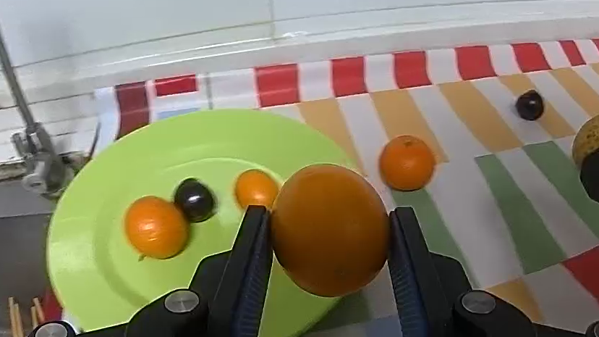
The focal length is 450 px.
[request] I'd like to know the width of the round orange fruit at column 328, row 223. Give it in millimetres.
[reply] 29 millimetres
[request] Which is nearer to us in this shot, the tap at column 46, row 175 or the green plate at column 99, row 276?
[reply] The green plate
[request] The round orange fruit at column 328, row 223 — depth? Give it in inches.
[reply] 4.1 inches
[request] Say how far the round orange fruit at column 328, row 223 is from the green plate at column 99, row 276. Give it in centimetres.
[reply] 21.1 centimetres
